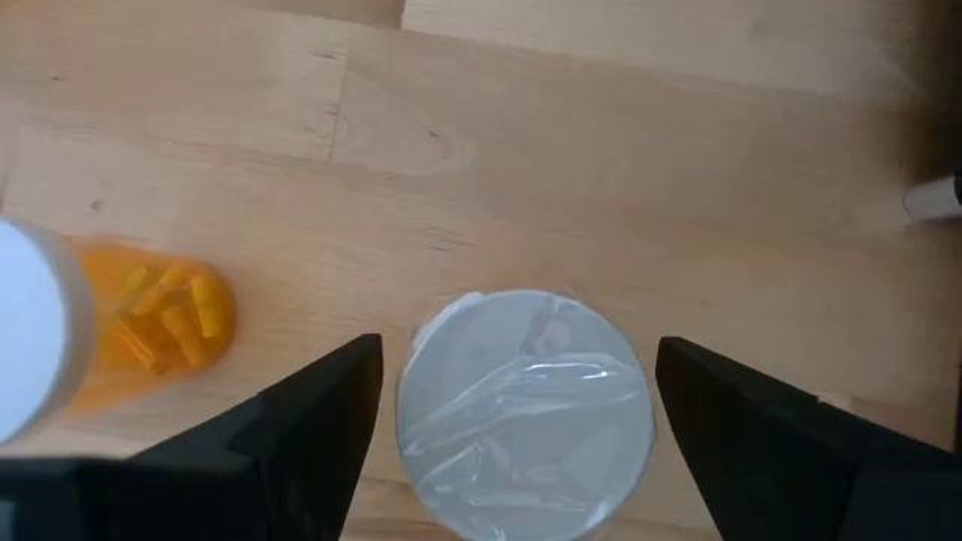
Operator: Turning the image 90 degrees clockwise, in which half would the white cap at column 48, row 317 land, top or bottom?
a. top
b. bottom
Robot: a
Operator: The white-capped orange bottle at column 117, row 308 sits toward which compass direction, west or east, if this photo was taken with the camera level and looking south?
a. west
b. east
Robot: b
Operator: Would the white cap at column 48, row 317 survive a crop that discards the right half of the image?
a. no
b. yes
Robot: b
